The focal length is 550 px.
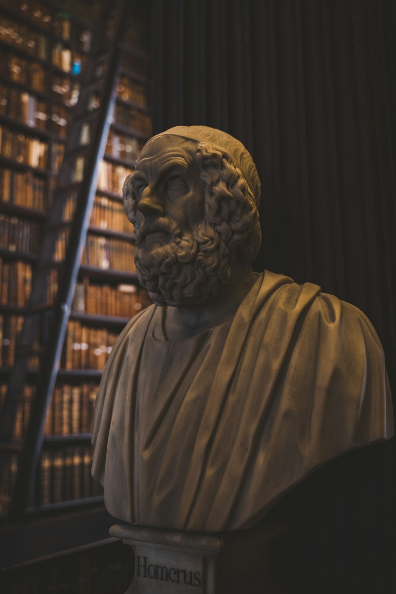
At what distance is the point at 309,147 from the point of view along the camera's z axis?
1.66m

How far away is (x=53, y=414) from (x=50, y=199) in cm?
136

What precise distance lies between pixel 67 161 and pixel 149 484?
7.97ft

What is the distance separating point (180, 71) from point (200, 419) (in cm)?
136

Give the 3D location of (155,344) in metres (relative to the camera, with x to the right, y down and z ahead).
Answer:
(-0.11, 0.12, 1.42)

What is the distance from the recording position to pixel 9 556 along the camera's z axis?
2.33 meters

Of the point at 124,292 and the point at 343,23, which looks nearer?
the point at 343,23

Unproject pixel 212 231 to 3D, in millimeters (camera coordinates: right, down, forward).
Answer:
(36, -156, 1313)

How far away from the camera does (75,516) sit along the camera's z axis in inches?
112

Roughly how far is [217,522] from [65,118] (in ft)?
10.7

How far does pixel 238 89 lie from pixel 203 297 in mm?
899

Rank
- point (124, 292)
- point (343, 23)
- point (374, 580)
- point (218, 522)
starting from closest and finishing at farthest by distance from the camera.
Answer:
point (218, 522) < point (374, 580) < point (343, 23) < point (124, 292)

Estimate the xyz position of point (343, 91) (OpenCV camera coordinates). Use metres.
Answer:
(0.42, -0.60, 1.60)

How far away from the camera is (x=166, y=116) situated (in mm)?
2062

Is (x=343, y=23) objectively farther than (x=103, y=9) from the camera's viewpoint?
No

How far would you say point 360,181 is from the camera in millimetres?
1532

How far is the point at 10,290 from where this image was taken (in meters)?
3.23

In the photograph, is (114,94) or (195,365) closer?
(195,365)

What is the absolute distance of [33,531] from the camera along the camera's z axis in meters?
2.56

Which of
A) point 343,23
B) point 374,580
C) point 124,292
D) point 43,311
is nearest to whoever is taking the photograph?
point 374,580

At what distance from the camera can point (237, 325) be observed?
1320 mm

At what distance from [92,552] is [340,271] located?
6.53 ft

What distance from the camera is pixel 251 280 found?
4.74 feet
